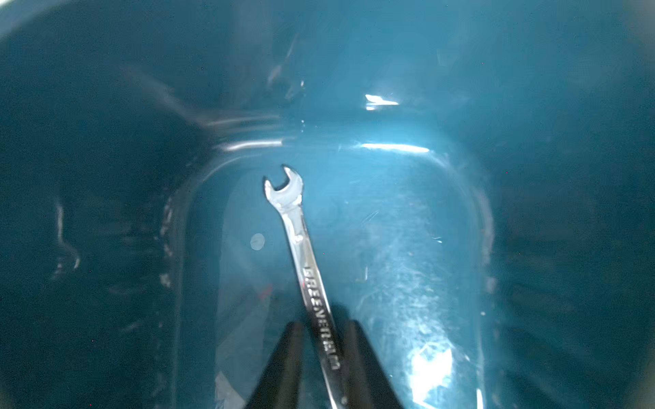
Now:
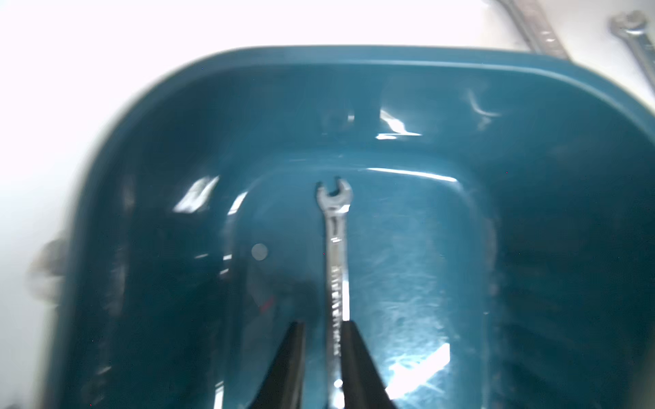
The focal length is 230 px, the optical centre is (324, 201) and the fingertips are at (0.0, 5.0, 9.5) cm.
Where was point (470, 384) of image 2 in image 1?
[464, 399]
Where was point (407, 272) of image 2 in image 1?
[386, 268]
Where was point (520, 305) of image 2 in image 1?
[523, 304]
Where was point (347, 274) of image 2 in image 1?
[318, 275]
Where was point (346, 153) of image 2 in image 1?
[307, 128]
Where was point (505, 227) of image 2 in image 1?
[503, 209]
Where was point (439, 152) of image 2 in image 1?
[419, 120]
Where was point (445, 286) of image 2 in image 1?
[432, 282]
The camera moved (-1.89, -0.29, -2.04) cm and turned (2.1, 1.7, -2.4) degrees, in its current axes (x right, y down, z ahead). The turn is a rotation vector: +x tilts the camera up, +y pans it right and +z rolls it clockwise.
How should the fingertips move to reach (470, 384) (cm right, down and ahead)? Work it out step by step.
Match in image 1: (464, 399)
Lens distortion: small
With the camera's turn undone = (464, 399) rotated by (-2.1, -1.7, 2.4) degrees = (451, 416)
Parallax in y = 416 - 384 = 32 px
Pixels from centre = 416 - 201 = 215 px
Depth = (focal length * move down - pixels from centre * move ahead) / parallax = (230 * (-0.29) - 215 * (-2.04)) / 32 = (-66.7 - (-438.6)) / 32 = 371.9 / 32 = 11.6 cm
Right of the camera ≈ 7.4 cm
Down from the camera ≈ 8.7 cm
From the fingertips = (right, down, depth) - fingertips = (7.4, 8.7, 11.6) - (0.0, 5.0, 9.5) = (7.4, 3.7, 2.1) cm
Between the fingers? no
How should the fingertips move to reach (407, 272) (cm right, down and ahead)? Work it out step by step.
Match in image 1: (386, 268)
Lens distortion: small
With the camera's turn undone = (386, 268) rotated by (-2.1, -1.7, 2.4) degrees = (376, 279)
Parallax in x = 376 - 407 = -31 px
Pixels from centre = 376 - 324 = 52 px
Depth = (focal length * move right - pixels from centre * move ahead) / parallax = (230 * (-1.89) - 52 * (-2.04)) / (-31) = (-434.7 - (-106.08)) / (-31) = -328.62 / (-31) = 10.6 cm
Right of the camera ≈ 3.8 cm
Down from the camera ≈ 3.1 cm
From the fingertips = (right, down, depth) - fingertips = (3.8, 3.1, 10.6) - (0.0, 5.0, 9.5) = (3.8, -1.9, 1.1) cm
Between the fingers? no
